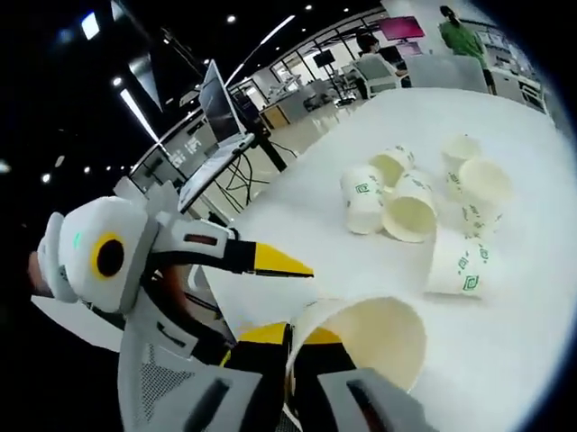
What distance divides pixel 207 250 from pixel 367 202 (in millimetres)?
193

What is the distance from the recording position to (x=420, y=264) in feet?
0.609

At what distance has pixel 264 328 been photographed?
0.299 ft

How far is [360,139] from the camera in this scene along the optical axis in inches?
17.99

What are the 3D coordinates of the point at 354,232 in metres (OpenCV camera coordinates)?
(0.098, 0.001, 0.273)

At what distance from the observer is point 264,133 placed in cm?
56.2

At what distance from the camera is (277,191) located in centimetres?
49.9

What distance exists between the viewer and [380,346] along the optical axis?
9.4 cm

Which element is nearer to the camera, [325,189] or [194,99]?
[325,189]

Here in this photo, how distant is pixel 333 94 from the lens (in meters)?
3.940

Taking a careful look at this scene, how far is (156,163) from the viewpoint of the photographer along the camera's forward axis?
4.027 meters

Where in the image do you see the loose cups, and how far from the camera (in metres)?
(424, 207), 0.170 metres

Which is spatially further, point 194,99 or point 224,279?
point 194,99

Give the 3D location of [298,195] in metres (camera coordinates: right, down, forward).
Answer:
(0.022, -0.082, 0.426)

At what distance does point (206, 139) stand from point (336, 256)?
5.478 meters

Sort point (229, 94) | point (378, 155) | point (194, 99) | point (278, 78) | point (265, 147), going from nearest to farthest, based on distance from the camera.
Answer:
point (378, 155) → point (229, 94) → point (265, 147) → point (194, 99) → point (278, 78)

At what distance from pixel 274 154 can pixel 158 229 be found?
1.853 feet

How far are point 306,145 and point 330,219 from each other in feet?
9.152
